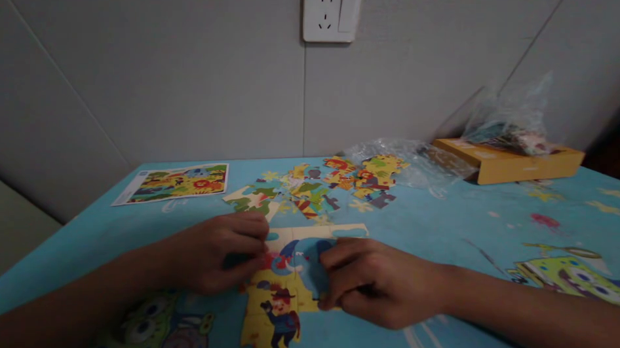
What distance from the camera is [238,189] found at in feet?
1.199

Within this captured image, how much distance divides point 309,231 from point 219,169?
0.864ft

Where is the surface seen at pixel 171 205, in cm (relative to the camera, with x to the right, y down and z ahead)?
(-23.0, 6.8, 32.8)

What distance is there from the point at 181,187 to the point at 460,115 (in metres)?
0.608

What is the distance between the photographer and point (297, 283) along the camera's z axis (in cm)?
22.9

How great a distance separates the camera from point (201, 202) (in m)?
0.333

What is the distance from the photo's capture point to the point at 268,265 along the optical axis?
0.244m

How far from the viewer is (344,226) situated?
0.984 ft

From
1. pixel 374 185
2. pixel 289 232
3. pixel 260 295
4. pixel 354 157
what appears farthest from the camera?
pixel 354 157

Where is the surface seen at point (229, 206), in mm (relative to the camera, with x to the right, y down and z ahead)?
(-130, 69, 325)

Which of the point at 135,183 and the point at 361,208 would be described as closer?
the point at 361,208

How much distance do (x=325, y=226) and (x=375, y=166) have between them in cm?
19.9

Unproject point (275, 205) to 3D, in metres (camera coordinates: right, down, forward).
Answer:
(-0.057, 0.068, 0.335)

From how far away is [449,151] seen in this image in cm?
42.6

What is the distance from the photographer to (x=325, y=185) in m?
0.385

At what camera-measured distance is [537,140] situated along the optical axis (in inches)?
15.85

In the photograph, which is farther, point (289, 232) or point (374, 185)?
point (374, 185)

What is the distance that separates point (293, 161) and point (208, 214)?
0.770ft

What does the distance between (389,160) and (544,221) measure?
0.802 ft

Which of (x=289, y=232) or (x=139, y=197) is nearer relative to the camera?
(x=289, y=232)

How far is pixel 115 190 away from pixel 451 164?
25.65 inches

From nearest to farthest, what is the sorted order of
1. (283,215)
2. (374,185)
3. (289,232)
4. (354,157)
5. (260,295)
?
(260,295), (289,232), (283,215), (374,185), (354,157)

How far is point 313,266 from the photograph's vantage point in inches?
9.62
